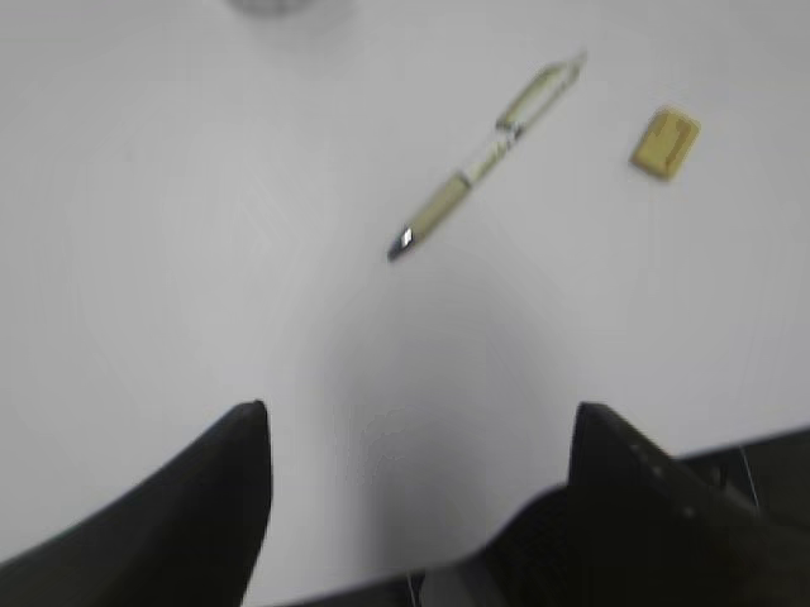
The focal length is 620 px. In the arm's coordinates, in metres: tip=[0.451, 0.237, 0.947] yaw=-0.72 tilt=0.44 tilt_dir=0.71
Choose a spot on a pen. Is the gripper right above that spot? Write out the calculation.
Pen: at (554, 76)
Going straight down, the gripper lands at: (386, 372)
Gap right in the picture ~ 0.082 m
Gap up in the picture ~ 0.145 m
Picture right, in the arm's axes = (cos(yaw), sin(yaw)) = (cos(-0.72), sin(-0.72)) = (0.752, -0.659)
Picture up, in the arm's axes = (-sin(yaw), cos(yaw)) = (0.659, 0.752)
Move = gap right * picture right + gap up * picture up = 0.082 * (0.752, -0.659) + 0.145 * (0.659, 0.752) = (0.157, 0.055) m
Goal = tip + move = (0.451, 0.237) + (0.157, 0.055) = (0.608, 0.292) m
Distance to move = sqrt(0.157**2 + 0.055**2) = 0.166 m
Lined up (within 0.02 m)? 0.166 >= 0.02, so no
